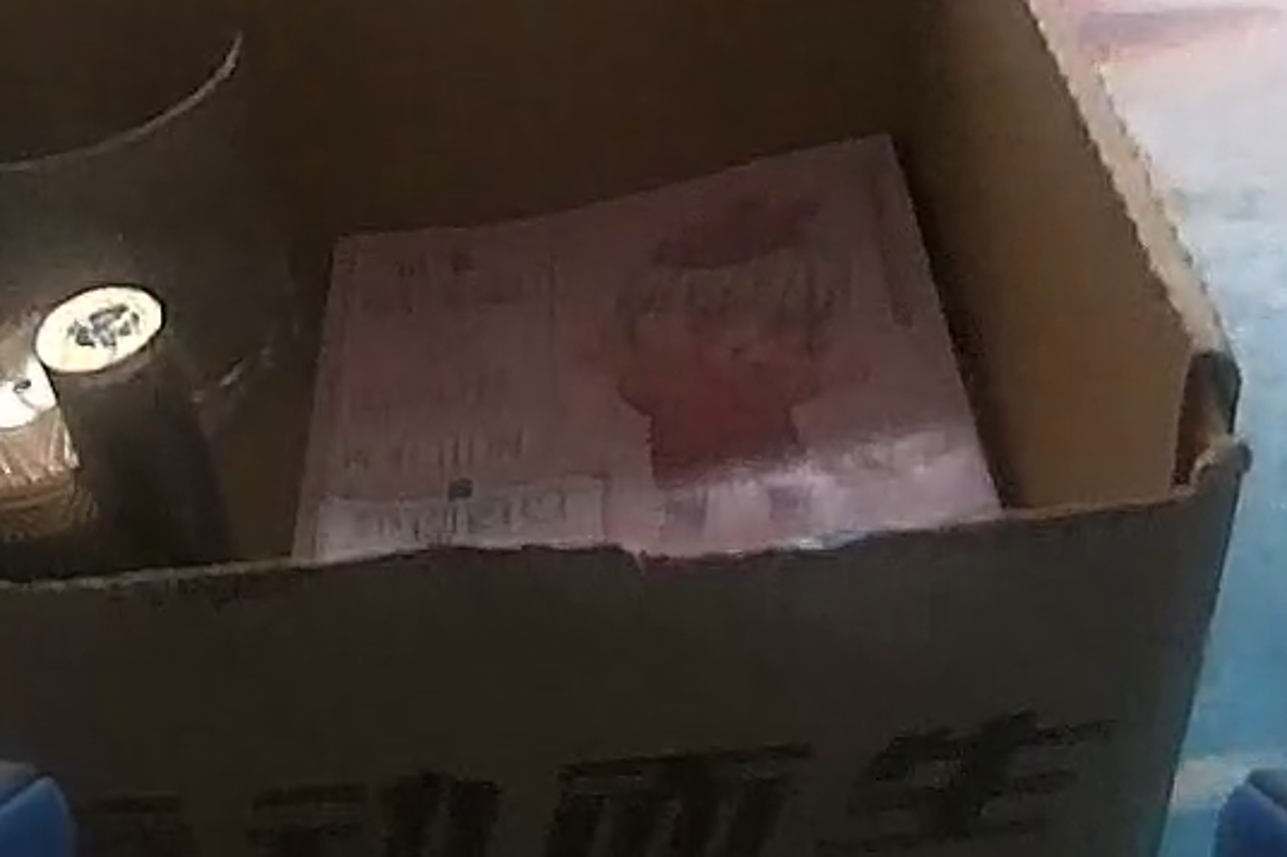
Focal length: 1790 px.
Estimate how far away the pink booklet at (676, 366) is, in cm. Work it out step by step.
True size ≈ 13.1 cm
Edges: (311, 417), (949, 328)
Size in the image = √((949 - 311)² + (417 - 328)²) = 644 px
Depth = focal length · true size / size in the image = 1790 · 13.1 / 644 = 36.4 cm
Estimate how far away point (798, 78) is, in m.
0.415
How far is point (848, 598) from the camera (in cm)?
18.6
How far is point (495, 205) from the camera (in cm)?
42.2
